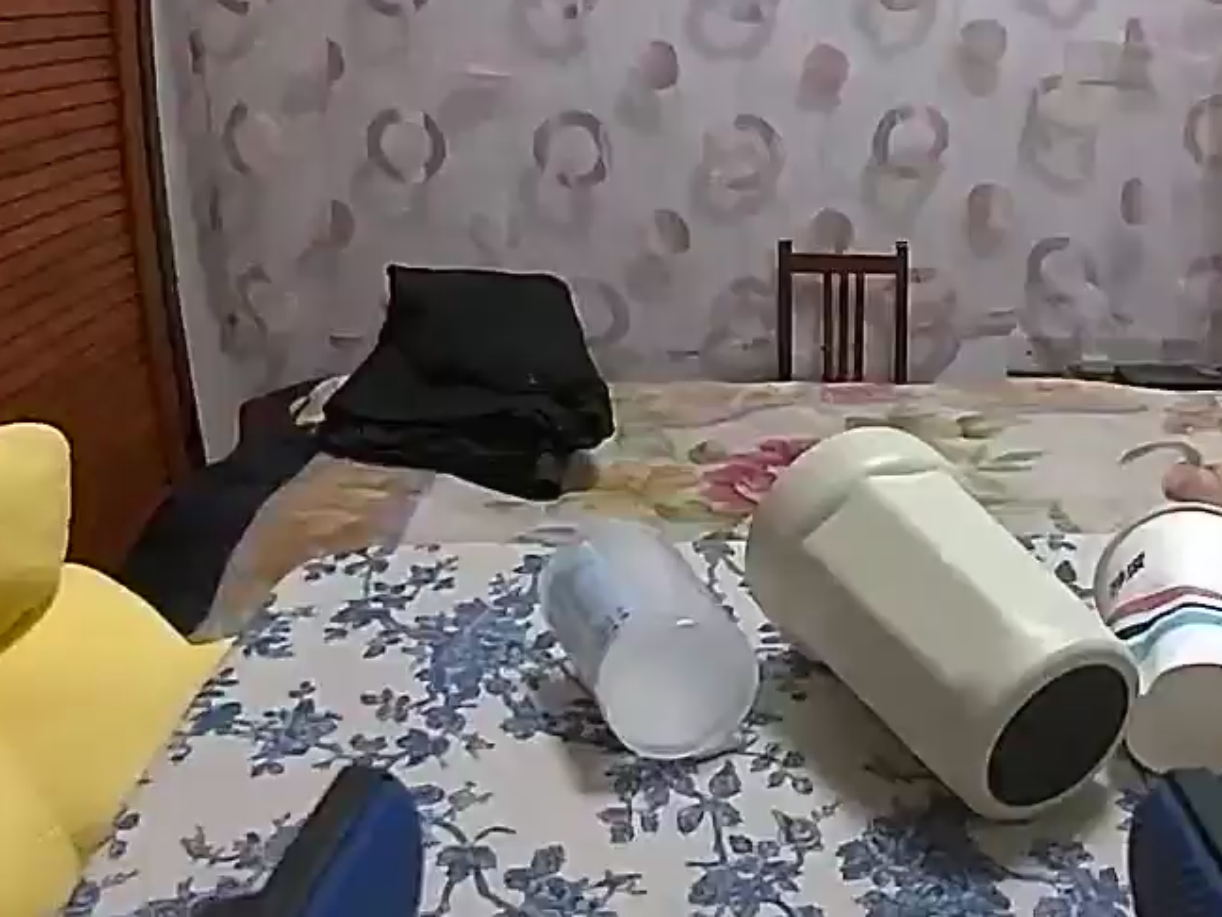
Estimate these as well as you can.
Q: If you extend the line from the white paper cup seen at (1188, 634) through the large cream flask seen at (943, 614) beyond the large cream flask seen at (943, 614), does it keep heading left or right horizontally?
A: left
Q: Sweeping your gaze from the left side of the picture, which of the frosted plastic cup seen at (647, 634) or the large cream flask seen at (943, 614) would you notice earlier?
A: the frosted plastic cup
Q: If the white paper cup seen at (1188, 634) were pushed a little toward the left edge of the frame, would it get farther from the centre?
A: no
